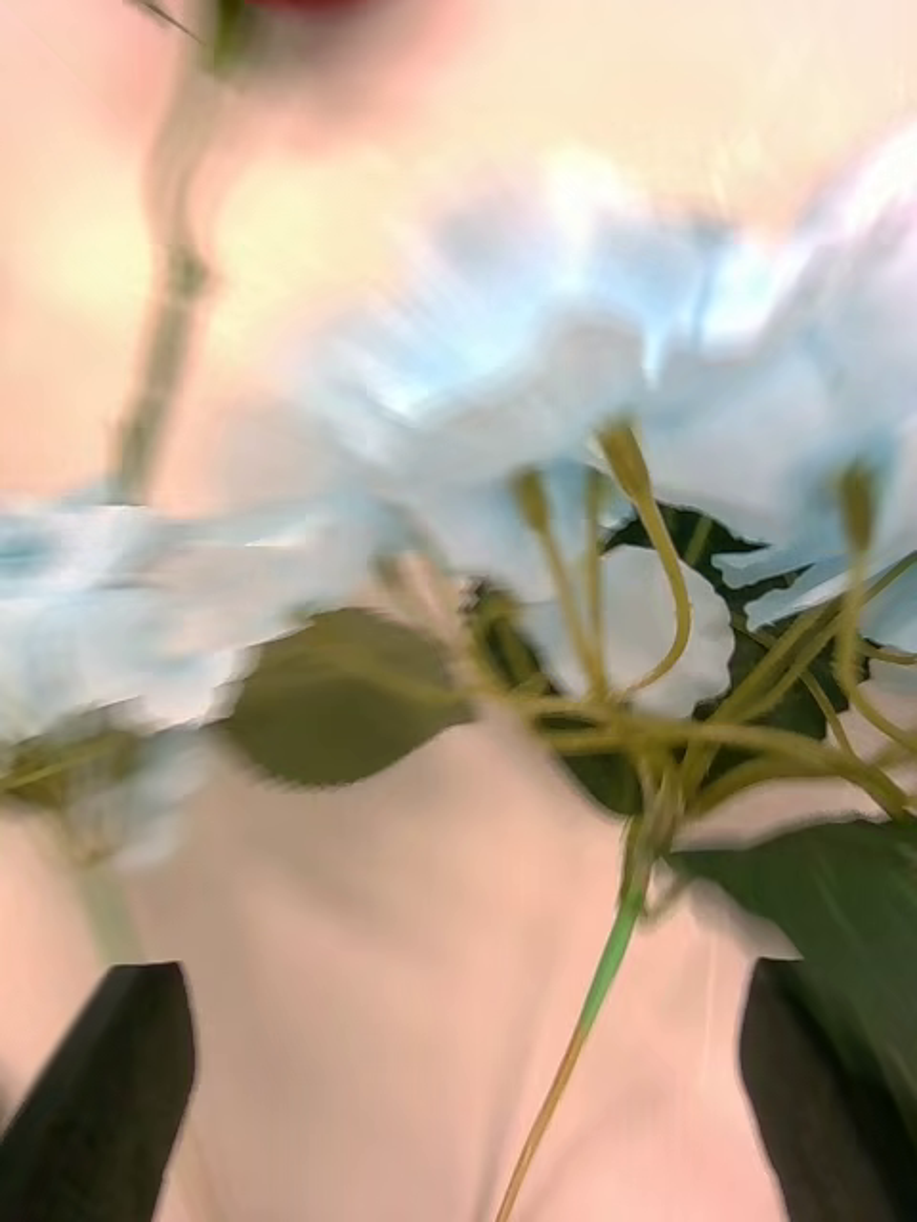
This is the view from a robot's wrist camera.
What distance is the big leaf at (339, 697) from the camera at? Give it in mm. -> 209 millimeters
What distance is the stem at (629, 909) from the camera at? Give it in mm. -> 171 millimeters
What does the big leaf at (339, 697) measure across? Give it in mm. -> 45 millimeters
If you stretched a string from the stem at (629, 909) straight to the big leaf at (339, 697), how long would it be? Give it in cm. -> 9.2 centimeters
